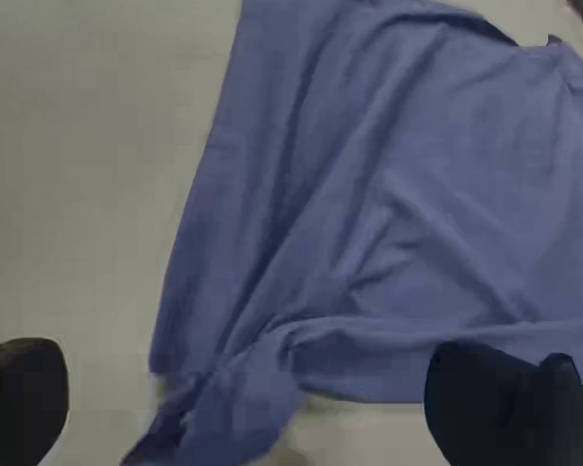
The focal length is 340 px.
Input: What's the z-distance of the spot at pixel column 154, row 22 from the camera in inches?
Output: Approximately 9.0 inches.
Input: What's the z-distance of the spot at pixel column 537, row 75 from the camera in inches?
Output: Approximately 13.1 inches.
Input: What's the z-distance of the spot at pixel column 26, row 12 from the camera in inches?
Output: Approximately 7.9 inches.
Input: What's the z-distance of the spot at pixel column 111, row 70 from the camera in inches?
Output: Approximately 8.5 inches.
Input: Please determine how far apart the spot at pixel column 111, row 70 and the spot at pixel column 26, row 12 are. Answer in inches.
Output: Best guess: 5.3 inches.
